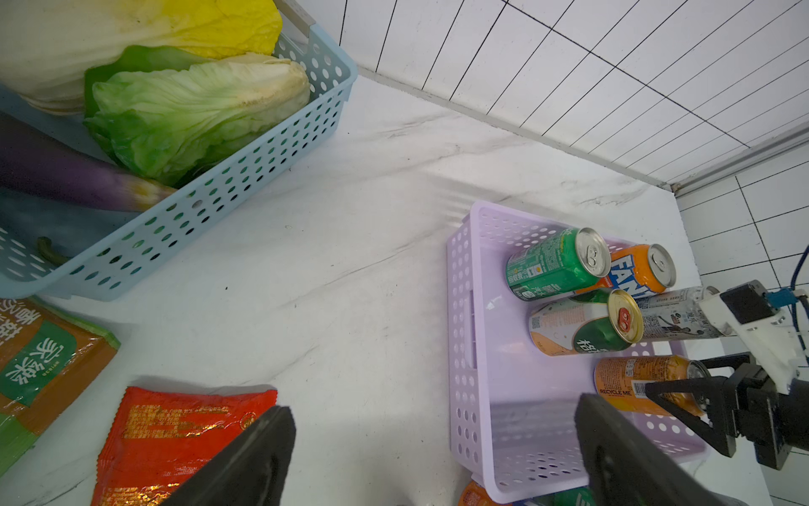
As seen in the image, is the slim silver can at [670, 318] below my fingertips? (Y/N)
N.
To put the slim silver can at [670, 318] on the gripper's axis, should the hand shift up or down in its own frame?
You'd move down.
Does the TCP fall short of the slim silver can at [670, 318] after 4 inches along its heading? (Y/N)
Y
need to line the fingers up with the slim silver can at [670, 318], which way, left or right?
That's right.
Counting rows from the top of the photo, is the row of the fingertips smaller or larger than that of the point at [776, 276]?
The row number is larger for the fingertips.
